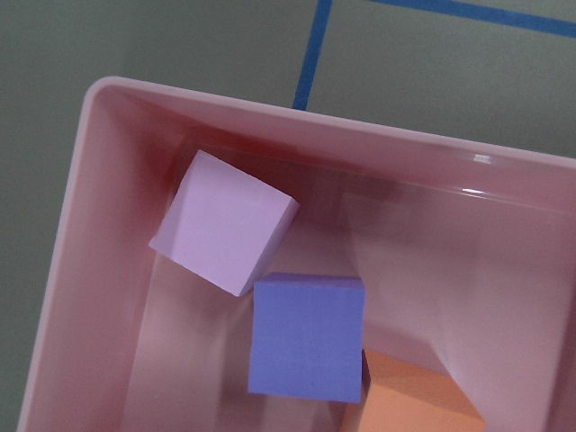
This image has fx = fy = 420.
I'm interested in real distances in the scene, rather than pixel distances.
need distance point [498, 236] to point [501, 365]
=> 8.5 centimeters
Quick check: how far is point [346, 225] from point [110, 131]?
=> 15.8 centimeters
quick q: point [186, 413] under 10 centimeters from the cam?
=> No
